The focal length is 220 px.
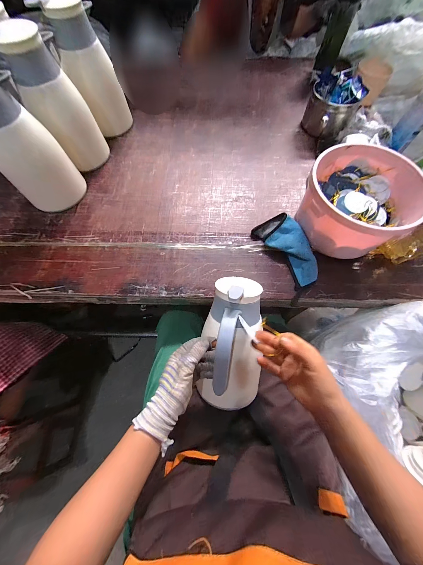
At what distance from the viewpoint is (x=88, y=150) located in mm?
586

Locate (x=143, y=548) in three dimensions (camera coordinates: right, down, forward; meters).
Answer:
(-0.067, 0.261, 0.214)

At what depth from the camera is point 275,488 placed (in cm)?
33.0

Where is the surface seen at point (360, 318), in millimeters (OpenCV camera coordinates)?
(337, 81, 491)

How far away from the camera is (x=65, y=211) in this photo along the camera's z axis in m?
0.56

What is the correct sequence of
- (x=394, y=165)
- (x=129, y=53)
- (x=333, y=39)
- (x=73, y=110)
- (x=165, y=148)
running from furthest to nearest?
(x=129, y=53)
(x=333, y=39)
(x=165, y=148)
(x=73, y=110)
(x=394, y=165)

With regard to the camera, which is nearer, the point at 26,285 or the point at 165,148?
the point at 26,285

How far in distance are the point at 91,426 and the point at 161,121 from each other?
1225 millimetres

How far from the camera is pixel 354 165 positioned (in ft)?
1.64

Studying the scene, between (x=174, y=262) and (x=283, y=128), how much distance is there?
1.895 feet

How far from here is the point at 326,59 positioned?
2.612 ft

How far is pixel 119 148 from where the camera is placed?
0.66 meters

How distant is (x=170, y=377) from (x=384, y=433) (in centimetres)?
42.1

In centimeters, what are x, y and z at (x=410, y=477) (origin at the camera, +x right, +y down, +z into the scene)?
(25.7, 25.1, 27.7)

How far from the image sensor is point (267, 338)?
35.9cm

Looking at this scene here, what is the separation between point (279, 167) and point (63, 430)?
4.058 ft

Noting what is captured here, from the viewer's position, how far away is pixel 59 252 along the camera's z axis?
51.7cm

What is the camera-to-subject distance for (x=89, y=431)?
955 millimetres

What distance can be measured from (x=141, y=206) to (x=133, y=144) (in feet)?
0.79

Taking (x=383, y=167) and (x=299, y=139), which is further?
(x=299, y=139)

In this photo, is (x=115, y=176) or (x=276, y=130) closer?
(x=115, y=176)

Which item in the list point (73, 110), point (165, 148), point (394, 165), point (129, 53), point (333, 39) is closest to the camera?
point (394, 165)

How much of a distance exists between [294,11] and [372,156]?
1.14 metres
